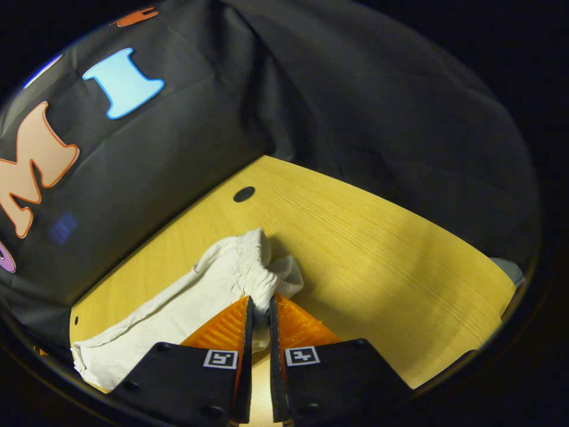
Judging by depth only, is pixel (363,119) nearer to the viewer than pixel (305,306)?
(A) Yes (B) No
(B) No
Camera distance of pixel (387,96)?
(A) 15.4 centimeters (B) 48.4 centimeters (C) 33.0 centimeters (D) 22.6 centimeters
(C) 33.0 centimeters
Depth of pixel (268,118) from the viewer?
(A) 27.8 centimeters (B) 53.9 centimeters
(B) 53.9 centimeters
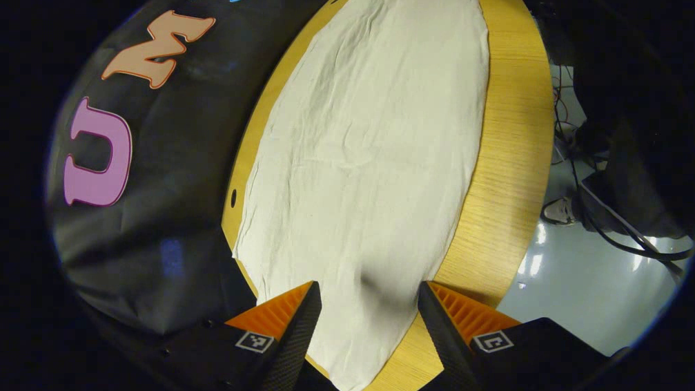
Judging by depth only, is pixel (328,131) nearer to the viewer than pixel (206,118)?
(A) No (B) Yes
(B) Yes
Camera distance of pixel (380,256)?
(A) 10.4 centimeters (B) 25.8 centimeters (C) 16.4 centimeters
(C) 16.4 centimeters
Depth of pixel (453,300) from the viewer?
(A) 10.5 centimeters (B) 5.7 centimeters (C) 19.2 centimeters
(A) 10.5 centimeters
